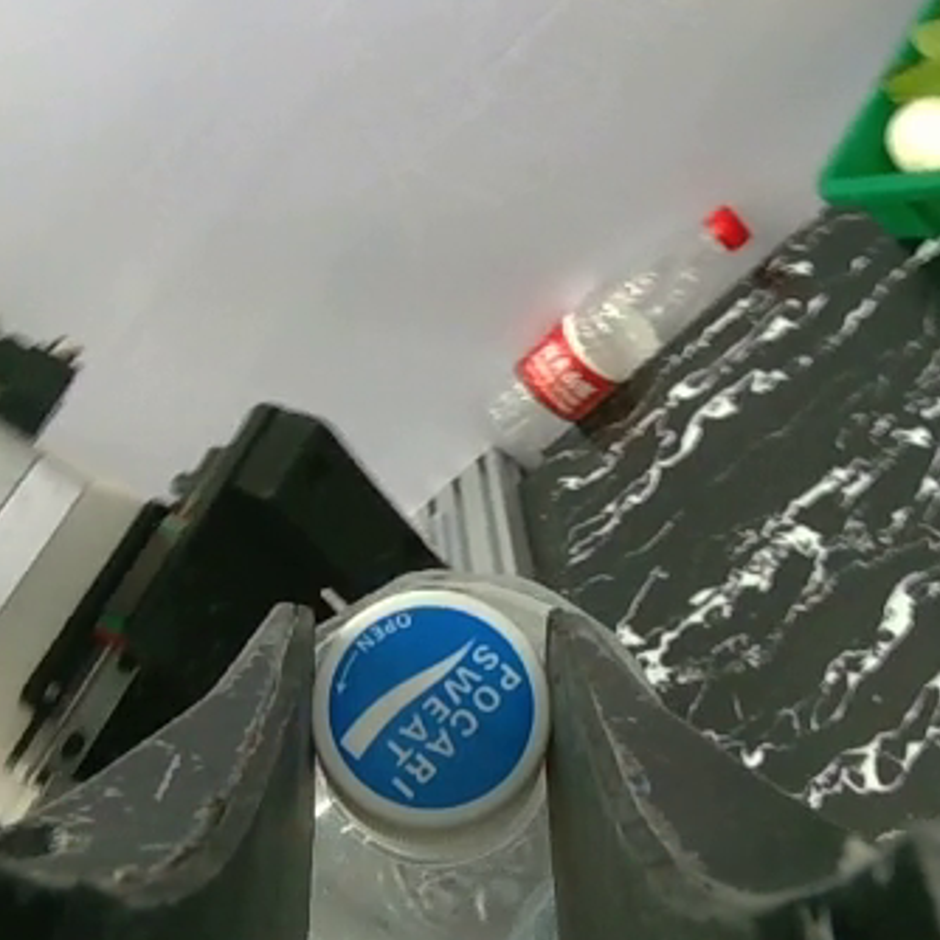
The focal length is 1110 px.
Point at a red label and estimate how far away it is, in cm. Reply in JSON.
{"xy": [553, 370], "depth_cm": 80.4}
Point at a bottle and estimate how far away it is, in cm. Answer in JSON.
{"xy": [609, 339], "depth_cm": 79.5}
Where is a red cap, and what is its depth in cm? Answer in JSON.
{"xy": [730, 229], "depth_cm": 75.4}
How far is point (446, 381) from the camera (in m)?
0.857
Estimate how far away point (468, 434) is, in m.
0.888
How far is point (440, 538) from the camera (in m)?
0.886
